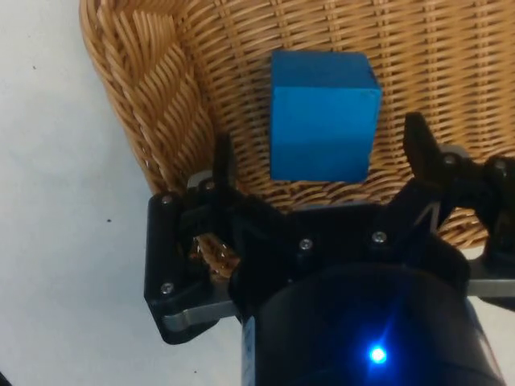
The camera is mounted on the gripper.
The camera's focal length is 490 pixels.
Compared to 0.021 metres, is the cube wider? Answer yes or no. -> Yes.
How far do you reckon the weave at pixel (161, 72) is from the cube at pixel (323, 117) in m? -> 0.085 metres.
